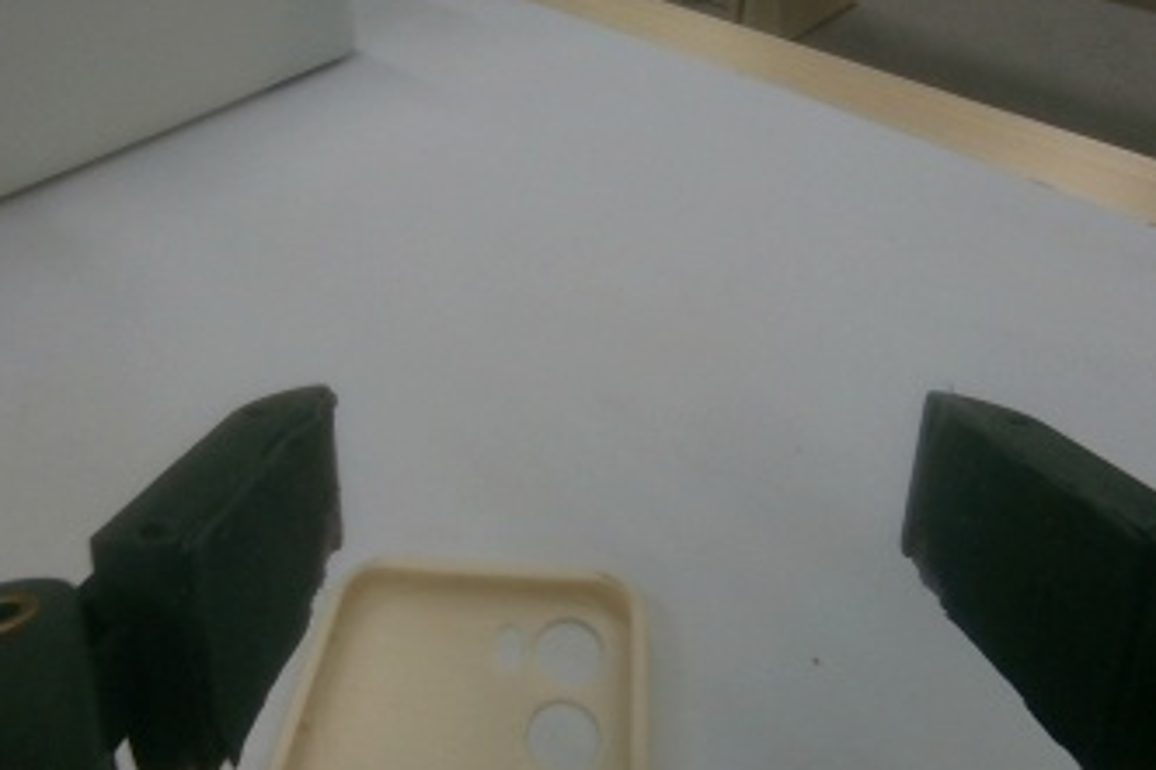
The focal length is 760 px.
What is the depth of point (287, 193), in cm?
33.4
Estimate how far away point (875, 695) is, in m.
0.181
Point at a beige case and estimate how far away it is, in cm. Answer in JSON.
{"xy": [475, 677], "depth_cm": 18.6}
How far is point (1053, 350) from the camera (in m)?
0.255
